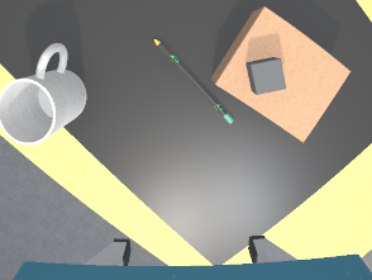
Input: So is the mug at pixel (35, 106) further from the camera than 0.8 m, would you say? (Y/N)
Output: N
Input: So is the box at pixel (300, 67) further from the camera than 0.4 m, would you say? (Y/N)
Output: N
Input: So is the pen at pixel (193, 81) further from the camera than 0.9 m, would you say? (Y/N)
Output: N
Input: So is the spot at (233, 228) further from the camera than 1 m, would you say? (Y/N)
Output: N
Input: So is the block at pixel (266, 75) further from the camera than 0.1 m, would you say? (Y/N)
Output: Y
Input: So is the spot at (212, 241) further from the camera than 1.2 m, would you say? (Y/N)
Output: N
